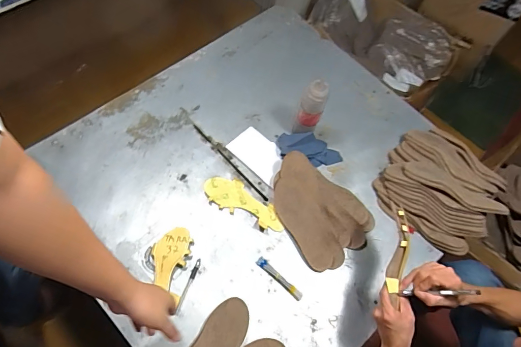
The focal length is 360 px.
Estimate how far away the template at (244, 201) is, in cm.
92.7
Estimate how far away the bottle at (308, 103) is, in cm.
93.3
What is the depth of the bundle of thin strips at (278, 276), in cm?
85.9
